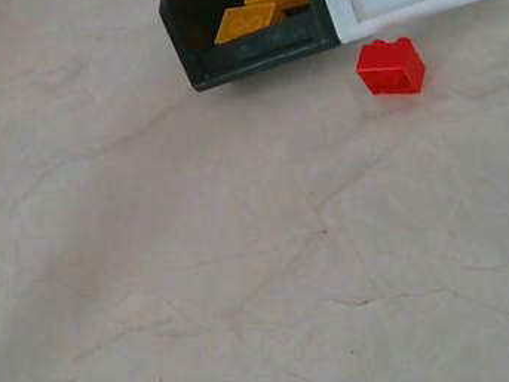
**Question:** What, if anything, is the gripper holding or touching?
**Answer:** Nothing that can be seen

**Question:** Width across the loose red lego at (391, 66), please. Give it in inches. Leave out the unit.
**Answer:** 1.7

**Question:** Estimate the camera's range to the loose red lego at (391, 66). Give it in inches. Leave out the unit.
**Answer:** 13.8

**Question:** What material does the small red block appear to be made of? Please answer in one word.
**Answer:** Plastic

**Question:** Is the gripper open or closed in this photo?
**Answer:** The gripper is not visible

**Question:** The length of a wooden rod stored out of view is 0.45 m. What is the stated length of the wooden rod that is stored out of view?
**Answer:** The stated length of the wooden rod is 0.45 m.

